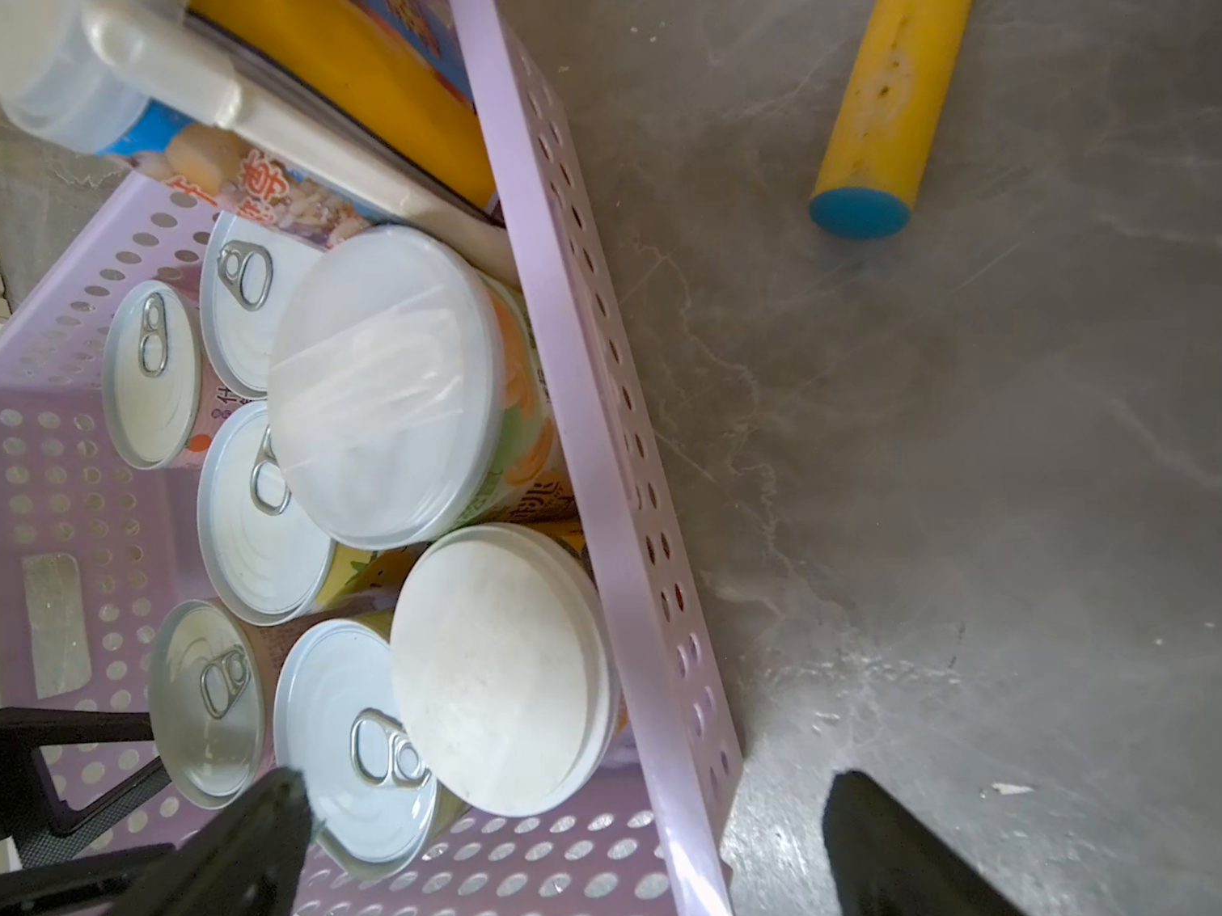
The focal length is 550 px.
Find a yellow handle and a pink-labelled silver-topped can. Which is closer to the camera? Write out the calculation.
Yellow handle: pixel (881, 109), depth ≈ 14.4 cm
Pink-labelled silver-topped can: pixel (209, 706), depth ≈ 22.3 cm
Comparison: 14.4 < 22.3
Closer: yellow handle
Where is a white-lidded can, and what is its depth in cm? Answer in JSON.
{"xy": [493, 673], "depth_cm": 13.6}
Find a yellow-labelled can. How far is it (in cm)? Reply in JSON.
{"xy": [352, 757], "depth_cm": 17.7}
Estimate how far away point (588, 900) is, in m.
0.139
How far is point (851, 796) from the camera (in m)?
0.090
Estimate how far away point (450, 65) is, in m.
0.141
